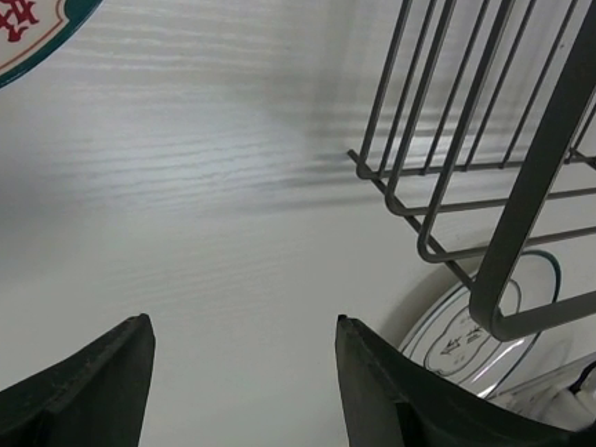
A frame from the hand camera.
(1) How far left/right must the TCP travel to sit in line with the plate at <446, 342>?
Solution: right: 0.144 metres
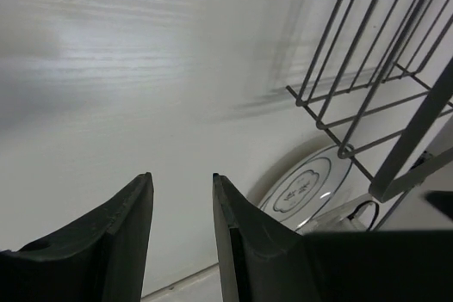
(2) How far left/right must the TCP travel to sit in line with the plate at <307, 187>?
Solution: right: 0.156 metres
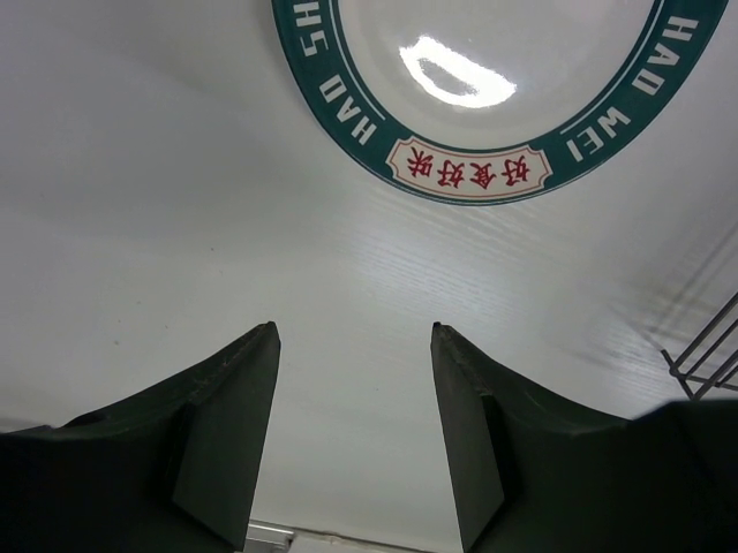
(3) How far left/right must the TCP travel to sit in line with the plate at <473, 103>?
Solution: right: 0.053 metres
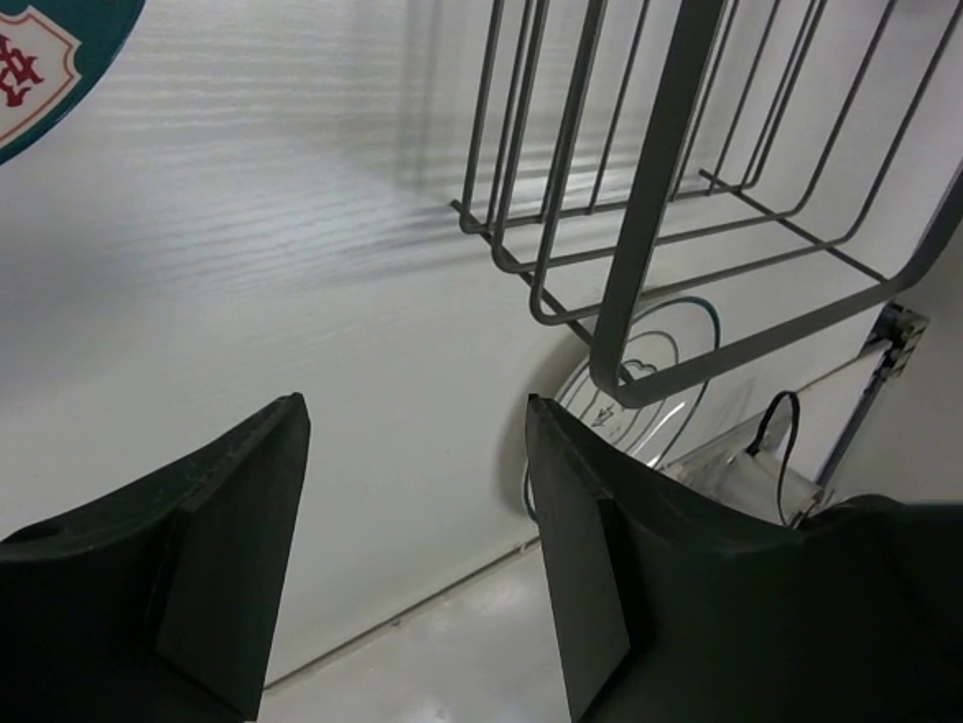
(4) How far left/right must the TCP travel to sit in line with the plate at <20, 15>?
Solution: left: 0.090 metres
